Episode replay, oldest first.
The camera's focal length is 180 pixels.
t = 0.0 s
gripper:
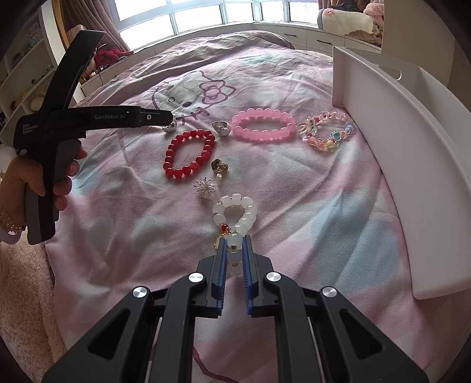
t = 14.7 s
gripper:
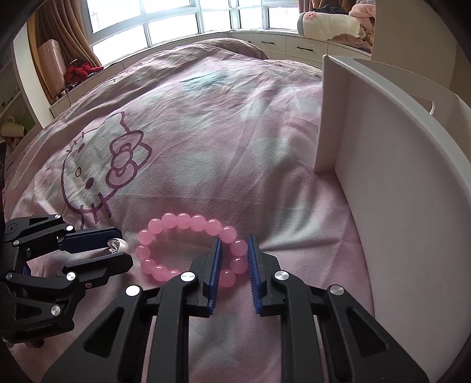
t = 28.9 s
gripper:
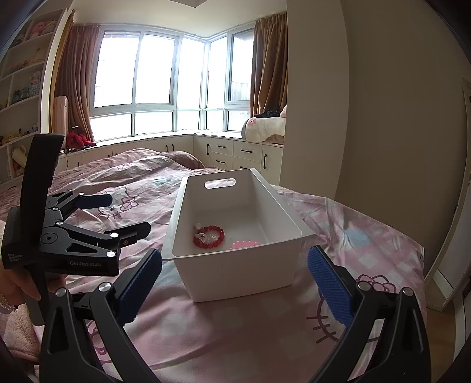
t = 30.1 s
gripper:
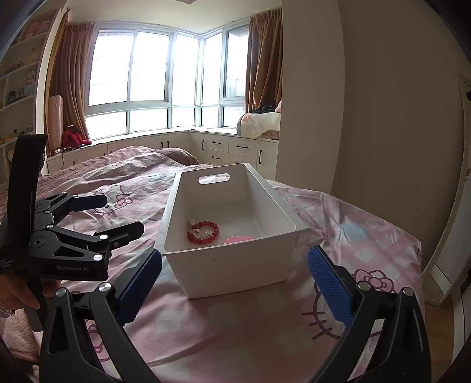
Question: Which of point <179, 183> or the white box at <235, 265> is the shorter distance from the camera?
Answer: The nearer to the camera, of point <179, 183> and the white box at <235, 265>, is the white box at <235, 265>.

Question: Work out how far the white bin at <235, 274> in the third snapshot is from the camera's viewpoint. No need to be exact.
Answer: The white bin at <235, 274> in the third snapshot appears at a camera distance of 21 cm.

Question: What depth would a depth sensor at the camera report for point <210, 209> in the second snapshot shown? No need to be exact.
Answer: Looking through the camera, point <210, 209> in the second snapshot shown is about 13 cm away.

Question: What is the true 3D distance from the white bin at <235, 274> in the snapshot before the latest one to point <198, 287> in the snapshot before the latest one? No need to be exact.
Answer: As the crow flies, the white bin at <235, 274> in the snapshot before the latest one to point <198, 287> in the snapshot before the latest one is 5 cm.

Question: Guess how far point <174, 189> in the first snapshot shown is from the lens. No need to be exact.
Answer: Measured from the camera, point <174, 189> in the first snapshot shown is 17 cm away.

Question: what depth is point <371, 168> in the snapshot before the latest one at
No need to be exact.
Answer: The image puts point <371, 168> in the snapshot before the latest one at a depth of 80 cm.

